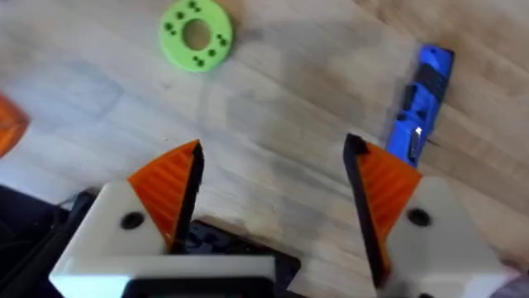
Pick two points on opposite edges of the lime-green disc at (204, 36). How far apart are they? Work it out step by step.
True size ≈ 9.0 cm
Edges: (159, 36), (231, 36)
Apparent size = 231 − 159 = 72 px
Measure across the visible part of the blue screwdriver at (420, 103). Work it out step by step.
True size ≈ 4.8 cm
Edges: (404, 98), (438, 110)
Apparent size = √((438 − 404)² + (110 − 98)²) = 36 px
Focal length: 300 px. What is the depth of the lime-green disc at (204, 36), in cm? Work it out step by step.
Distance from the camera = focal length × true size ÷ apparent size = 300 × 9.0 ÷ 72 = 37.5 cm
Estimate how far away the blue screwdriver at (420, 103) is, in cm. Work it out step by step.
Distance from the camera = focal length × true size ÷ apparent size = 300 × 4.8 ÷ 36 = 40.0 cm
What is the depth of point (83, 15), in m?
0.39
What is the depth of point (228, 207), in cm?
47.2
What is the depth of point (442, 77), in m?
0.41
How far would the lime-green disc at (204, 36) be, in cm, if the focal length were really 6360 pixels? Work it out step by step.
Distance from the camera = focal length × true size ÷ apparent size = 6360 × 9.0 ÷ 72 = 795.0 cm
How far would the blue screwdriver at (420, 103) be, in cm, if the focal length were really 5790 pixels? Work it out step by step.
Distance from the camera = focal length × true size ÷ apparent size = 5790 × 4.8 ÷ 36 = 772.0 cm
